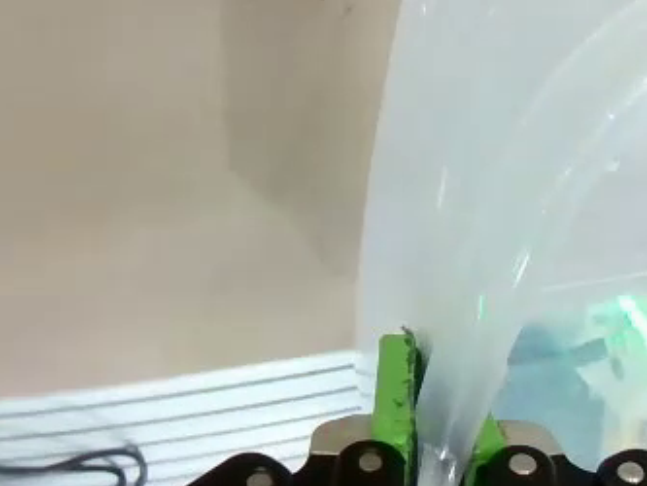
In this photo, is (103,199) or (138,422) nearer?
(103,199)

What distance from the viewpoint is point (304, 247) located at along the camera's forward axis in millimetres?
248

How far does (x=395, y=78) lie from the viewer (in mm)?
205

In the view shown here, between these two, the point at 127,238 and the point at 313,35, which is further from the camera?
the point at 127,238

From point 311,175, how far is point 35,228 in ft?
0.299

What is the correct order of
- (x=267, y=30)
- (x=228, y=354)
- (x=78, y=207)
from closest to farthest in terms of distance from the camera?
(x=267, y=30) < (x=78, y=207) < (x=228, y=354)

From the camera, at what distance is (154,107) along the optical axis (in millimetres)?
196

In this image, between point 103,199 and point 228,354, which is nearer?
point 103,199

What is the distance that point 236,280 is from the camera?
25.1 centimetres

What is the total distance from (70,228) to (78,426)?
0.345 metres

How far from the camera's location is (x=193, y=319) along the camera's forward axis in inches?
10.18

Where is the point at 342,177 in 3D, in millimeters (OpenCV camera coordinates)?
(6, -21, 231)

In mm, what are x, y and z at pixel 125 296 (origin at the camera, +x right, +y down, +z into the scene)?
(-70, 19, 243)

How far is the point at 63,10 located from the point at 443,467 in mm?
144

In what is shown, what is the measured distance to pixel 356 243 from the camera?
9.96 inches

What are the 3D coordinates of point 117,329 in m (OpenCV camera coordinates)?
(-0.076, 0.032, 0.253)

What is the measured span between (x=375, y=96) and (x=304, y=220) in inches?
2.03

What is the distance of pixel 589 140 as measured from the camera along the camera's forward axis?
11.3cm

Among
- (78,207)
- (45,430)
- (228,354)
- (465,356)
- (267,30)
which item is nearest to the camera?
(465,356)

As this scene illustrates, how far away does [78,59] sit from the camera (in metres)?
0.180

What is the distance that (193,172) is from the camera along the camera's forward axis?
8.47 inches

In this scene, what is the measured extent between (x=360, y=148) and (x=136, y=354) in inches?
4.67

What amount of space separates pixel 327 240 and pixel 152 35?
99 mm
